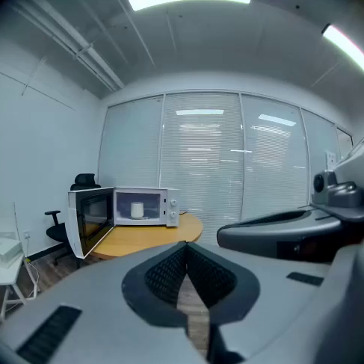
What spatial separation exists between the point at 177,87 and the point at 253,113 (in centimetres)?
122.3

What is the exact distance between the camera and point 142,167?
1585mm

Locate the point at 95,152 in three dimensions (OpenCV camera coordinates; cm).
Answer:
(-155.5, -52.8, 172.4)

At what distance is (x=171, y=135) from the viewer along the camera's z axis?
151.5 centimetres

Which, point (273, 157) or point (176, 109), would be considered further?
point (176, 109)

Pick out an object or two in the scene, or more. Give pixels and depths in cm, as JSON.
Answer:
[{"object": "microwave", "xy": [143, 209], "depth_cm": 78.1}]

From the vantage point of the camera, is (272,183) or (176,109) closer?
(272,183)

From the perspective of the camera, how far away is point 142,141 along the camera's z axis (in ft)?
5.230

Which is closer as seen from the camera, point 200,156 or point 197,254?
point 197,254

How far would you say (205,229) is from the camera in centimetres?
140.0

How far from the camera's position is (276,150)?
125.0 centimetres

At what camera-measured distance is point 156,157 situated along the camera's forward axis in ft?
5.068

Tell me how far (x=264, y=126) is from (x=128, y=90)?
2387 millimetres

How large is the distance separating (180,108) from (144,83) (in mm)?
962

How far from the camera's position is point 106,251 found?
0.382 metres

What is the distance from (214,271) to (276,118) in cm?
207.7

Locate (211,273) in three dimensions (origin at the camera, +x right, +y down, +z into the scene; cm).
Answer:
(2.0, 6.6, 6.6)

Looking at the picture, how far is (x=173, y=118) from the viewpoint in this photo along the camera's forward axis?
1513 millimetres
